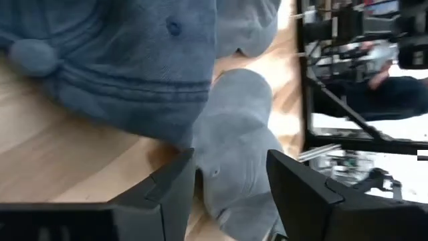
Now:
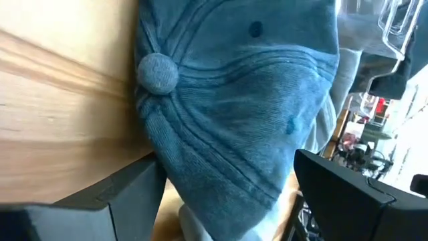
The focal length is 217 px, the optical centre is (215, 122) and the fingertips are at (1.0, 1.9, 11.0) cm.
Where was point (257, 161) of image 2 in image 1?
[159, 75]
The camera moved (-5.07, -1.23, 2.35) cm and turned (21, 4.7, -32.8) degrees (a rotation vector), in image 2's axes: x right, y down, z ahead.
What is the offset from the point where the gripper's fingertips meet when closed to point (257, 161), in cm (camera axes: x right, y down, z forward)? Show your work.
Match in image 1: (159, 75)
Lens distortion: small
Without the rotation = (159, 75) rotated by (-21, -4.7, 32.8) degrees = (155, 124)
Shift in x = 155 - 257 = -102 px
Pixels from centre = 155 - 215 = -60 px
Depth = (focal length * move right - pixels from centre * move ahead) / shift = (217 * (-5.07) - (-60) * 2.35) / (-102) = (-1100.19 - (-141)) / (-102) = -959.19 / (-102) = 9.4 cm
Right of the camera = (x - centre x) * depth / focal length = (257 - 215) * 9.4 / 217 = 1.8 cm
Down from the camera = (y - centre y) * depth / focal length = (161 - 122) * 9.4 / 217 = 1.7 cm
Offset = (right, down, depth) - fingertips = (1.8, 1.7, 9.4) - (1.0, 1.9, 11.0) = (0.8, -0.2, -1.6) cm
If I closed now, would that point be between the fingertips? yes
